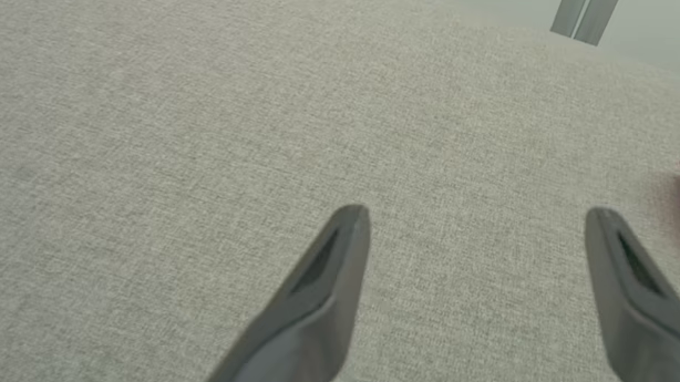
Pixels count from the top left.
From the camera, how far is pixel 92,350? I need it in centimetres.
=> about 19.6 cm
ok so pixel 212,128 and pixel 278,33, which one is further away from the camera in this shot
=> pixel 278,33
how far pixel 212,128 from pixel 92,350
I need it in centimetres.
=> about 11.6 cm
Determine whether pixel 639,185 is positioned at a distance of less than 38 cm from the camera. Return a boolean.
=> true
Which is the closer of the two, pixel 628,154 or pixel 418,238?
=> pixel 418,238
